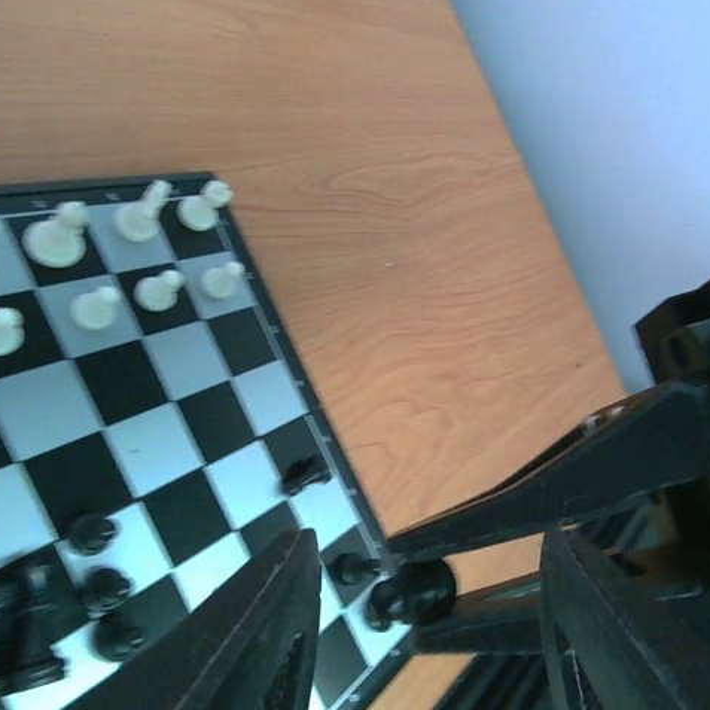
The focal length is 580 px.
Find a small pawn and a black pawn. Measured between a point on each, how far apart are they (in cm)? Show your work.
Small pawn: at (197, 210), depth ≈ 28.8 cm
Black pawn: at (91, 535), depth ≈ 21.3 cm
Difference across the image ≈ 13.9 cm
Depth difference = 28.8 − 21.3 = 7.5 cm
Straight-line distance = √(difference across the image² + depth difference²) = √(13.9² + 7.5²) = 15.8 cm
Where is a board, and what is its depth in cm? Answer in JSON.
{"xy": [162, 423], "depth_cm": 25.2}
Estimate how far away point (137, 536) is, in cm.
23.1
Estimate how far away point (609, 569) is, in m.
0.075
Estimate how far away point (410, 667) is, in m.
0.322
